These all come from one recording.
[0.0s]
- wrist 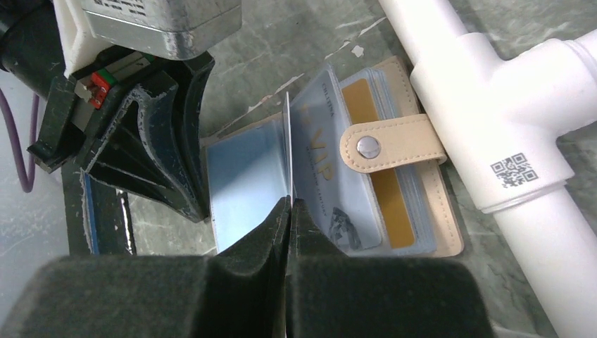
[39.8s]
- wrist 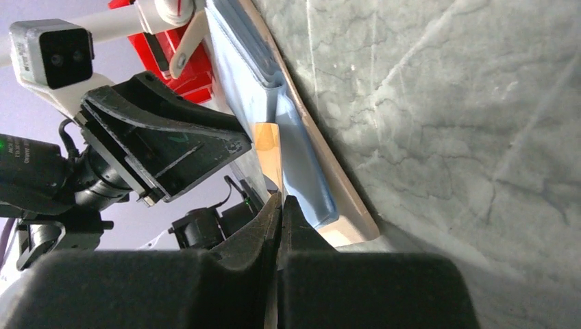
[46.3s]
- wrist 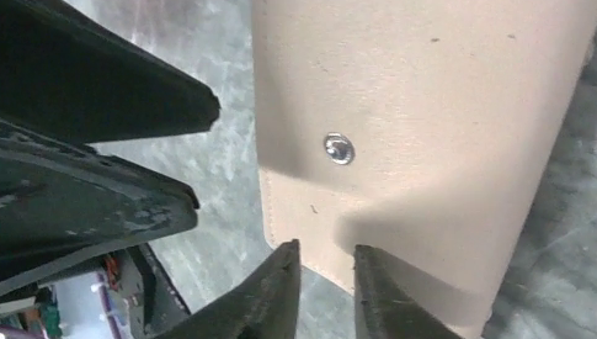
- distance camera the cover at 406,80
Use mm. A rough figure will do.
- 115 millimeters
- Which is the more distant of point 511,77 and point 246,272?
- point 246,272
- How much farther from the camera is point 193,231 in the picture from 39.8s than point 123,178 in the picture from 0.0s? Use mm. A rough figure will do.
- 294 millimeters
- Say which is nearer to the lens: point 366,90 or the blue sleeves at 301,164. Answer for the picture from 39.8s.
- point 366,90
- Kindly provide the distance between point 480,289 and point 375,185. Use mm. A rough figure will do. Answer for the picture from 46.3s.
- 37 millimeters
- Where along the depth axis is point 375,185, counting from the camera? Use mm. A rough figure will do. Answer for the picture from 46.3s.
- 133 millimeters
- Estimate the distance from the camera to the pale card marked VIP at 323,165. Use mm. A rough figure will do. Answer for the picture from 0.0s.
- 153 millimeters
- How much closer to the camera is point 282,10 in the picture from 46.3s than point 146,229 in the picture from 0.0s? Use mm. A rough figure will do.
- 149 millimeters
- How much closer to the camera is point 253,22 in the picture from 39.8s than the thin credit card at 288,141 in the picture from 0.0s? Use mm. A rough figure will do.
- 33 millimeters
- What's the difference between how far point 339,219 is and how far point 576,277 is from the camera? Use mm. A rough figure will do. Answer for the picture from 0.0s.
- 47 millimeters
